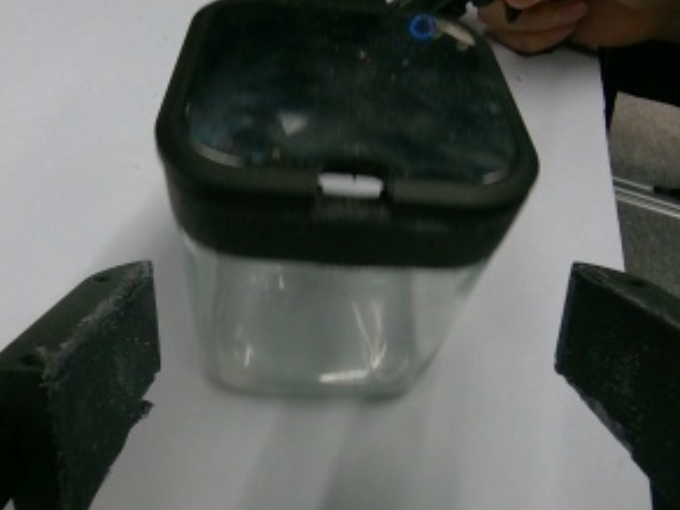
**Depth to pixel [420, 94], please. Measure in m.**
About 0.112 m.

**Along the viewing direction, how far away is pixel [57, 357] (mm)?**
Around 63 mm.

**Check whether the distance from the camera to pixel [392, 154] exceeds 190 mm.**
no

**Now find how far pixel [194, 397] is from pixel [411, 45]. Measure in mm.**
I get 116 mm.

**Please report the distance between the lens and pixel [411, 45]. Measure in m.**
The camera is 0.124 m from pixel [411, 45].

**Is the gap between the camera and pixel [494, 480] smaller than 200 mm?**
yes

